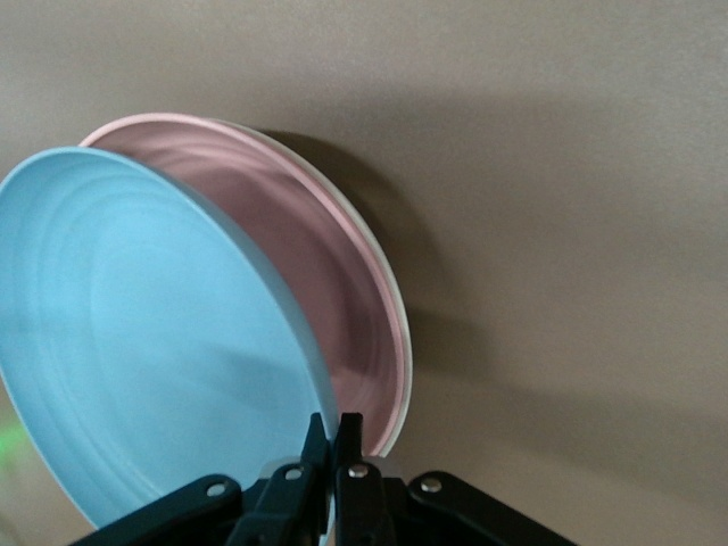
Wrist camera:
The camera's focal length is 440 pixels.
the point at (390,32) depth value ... 17.1 cm.
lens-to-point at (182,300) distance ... 16.6 cm.
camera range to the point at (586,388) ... 18.2 cm.
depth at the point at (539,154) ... 16.3 cm.
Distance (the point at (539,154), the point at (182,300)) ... 14.4 cm.
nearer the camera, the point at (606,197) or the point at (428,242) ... The point at (606,197).
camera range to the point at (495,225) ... 17.7 cm.
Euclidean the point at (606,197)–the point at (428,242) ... 7.0 cm.
